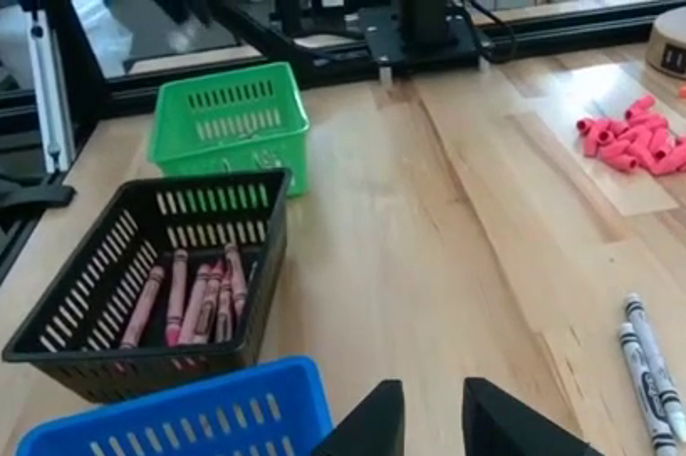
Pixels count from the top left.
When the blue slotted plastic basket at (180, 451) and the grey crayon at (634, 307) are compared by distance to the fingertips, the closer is the blue slotted plastic basket.
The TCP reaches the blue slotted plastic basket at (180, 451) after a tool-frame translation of 9.5 cm to the left, 7.8 cm down and 9.1 cm forward.
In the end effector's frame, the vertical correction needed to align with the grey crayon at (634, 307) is 4.9 cm down.
